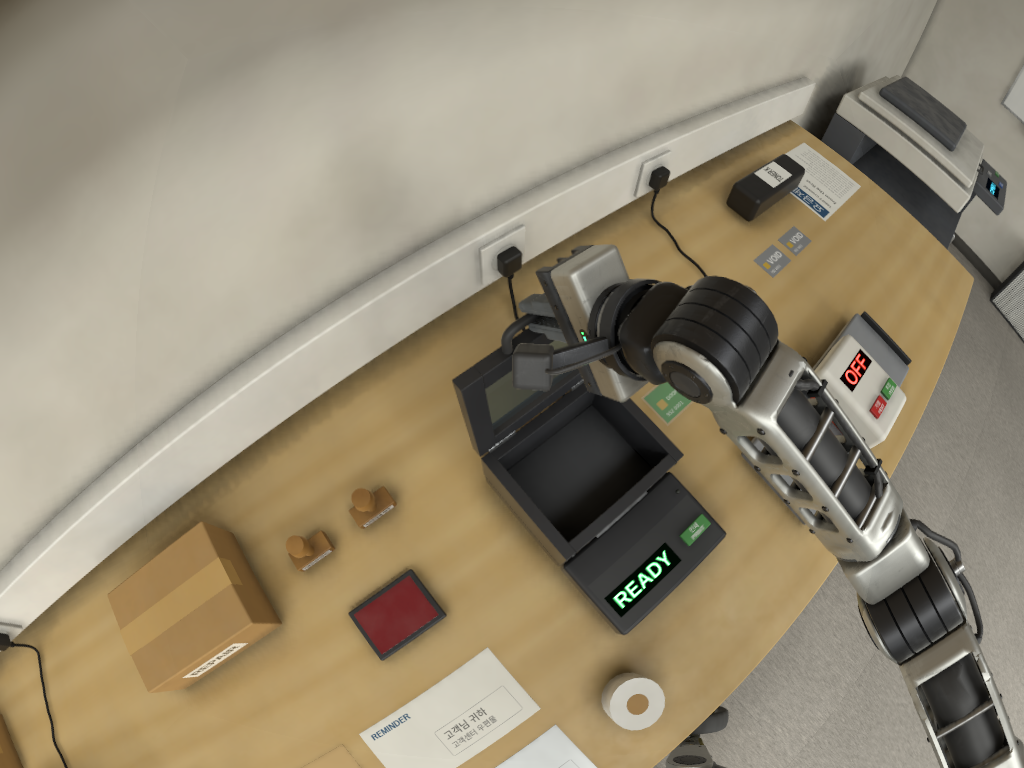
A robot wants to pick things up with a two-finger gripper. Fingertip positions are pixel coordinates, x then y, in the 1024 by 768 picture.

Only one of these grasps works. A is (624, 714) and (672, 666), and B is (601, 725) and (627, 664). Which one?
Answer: B

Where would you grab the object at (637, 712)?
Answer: [[609, 726], [652, 672]]

